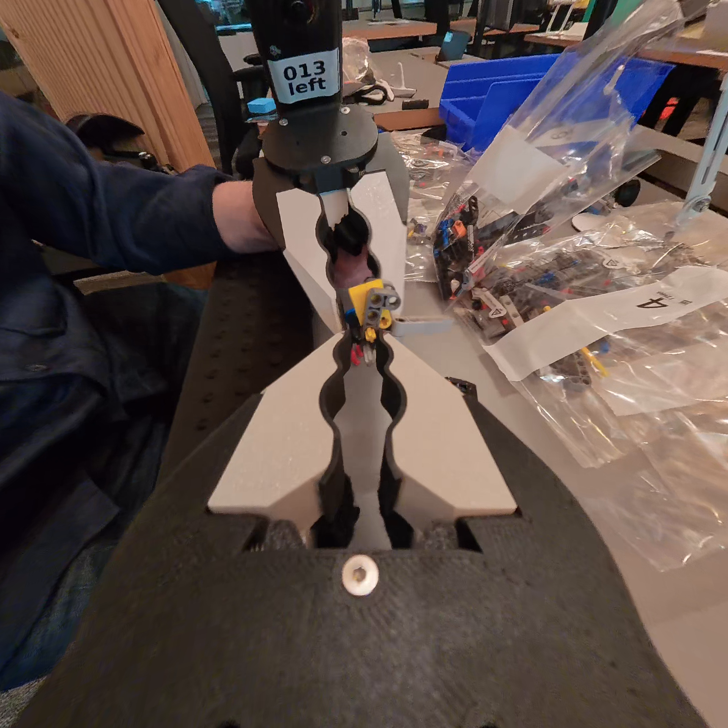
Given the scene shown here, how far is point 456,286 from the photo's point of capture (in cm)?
28.5

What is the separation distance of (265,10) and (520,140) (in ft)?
0.611

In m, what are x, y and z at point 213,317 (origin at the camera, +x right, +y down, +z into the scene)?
(-0.134, -0.041, 0.272)

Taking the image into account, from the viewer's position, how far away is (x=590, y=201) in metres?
0.251

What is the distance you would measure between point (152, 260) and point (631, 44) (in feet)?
1.450

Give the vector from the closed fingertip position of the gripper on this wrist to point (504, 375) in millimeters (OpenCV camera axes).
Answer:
(103, 23, 71)

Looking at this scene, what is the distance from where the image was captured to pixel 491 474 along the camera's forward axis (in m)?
0.070

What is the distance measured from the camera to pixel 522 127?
22.6 centimetres

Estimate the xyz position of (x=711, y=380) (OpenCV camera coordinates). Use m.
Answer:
(0.232, 0.011, 0.203)

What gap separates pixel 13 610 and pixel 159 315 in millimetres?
327

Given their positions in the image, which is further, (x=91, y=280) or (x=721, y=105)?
(x=91, y=280)

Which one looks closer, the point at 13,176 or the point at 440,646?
the point at 440,646

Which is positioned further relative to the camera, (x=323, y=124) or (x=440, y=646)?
(x=323, y=124)

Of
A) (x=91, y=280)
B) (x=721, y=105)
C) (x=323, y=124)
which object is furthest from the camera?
(x=91, y=280)

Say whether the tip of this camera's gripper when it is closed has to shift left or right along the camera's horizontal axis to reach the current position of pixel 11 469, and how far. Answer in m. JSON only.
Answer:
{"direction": "left", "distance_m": 0.266}

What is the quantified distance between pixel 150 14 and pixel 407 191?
70.0 centimetres

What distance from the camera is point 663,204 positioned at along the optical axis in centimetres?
36.5

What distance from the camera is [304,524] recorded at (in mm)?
72

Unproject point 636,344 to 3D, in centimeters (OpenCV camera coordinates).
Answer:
(20.5, -1.5, 23.0)

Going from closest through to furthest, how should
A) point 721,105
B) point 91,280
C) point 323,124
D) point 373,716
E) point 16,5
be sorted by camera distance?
point 373,716, point 323,124, point 721,105, point 16,5, point 91,280

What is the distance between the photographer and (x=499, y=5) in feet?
4.086

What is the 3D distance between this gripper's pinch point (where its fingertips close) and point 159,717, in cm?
13.2

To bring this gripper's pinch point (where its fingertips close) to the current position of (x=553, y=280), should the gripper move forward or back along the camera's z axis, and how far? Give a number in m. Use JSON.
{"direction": "forward", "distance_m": 0.114}

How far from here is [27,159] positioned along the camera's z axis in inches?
10.50

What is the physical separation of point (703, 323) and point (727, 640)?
192 mm

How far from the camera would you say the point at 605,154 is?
228 mm
